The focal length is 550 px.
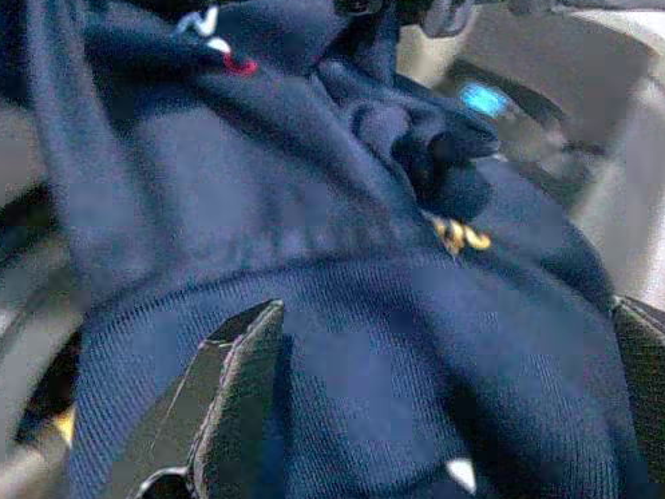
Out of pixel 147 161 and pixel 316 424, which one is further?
pixel 147 161

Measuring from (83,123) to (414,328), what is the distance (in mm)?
98

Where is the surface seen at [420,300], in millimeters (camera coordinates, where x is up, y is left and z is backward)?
(-11, -19, -118)

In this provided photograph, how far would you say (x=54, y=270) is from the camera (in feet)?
1.403

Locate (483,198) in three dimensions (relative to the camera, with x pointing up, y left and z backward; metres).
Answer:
(0.016, -0.049, -0.172)

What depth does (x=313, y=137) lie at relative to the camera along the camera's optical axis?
14.5 cm

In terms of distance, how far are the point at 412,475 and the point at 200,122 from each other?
10.7 centimetres

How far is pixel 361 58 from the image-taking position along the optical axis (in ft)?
0.593

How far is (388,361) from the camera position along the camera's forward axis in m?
0.114

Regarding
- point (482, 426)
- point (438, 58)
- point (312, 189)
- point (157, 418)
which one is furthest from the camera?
point (438, 58)

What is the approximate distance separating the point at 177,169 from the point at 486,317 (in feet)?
0.282

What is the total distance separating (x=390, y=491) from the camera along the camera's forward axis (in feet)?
0.378

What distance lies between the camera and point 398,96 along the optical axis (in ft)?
0.590

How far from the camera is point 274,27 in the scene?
0.171 m

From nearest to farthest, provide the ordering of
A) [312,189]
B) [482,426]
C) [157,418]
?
[157,418] → [482,426] → [312,189]

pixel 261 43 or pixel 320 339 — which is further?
pixel 261 43

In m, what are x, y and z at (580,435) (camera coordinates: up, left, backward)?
(-0.036, -0.048, -0.102)

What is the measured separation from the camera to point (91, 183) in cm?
13.6

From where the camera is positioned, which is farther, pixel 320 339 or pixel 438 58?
pixel 438 58

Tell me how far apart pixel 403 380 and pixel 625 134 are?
0.184 meters

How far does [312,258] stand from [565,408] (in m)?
0.063

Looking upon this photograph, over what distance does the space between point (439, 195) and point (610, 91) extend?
0.136 metres

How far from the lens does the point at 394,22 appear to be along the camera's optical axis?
0.176m
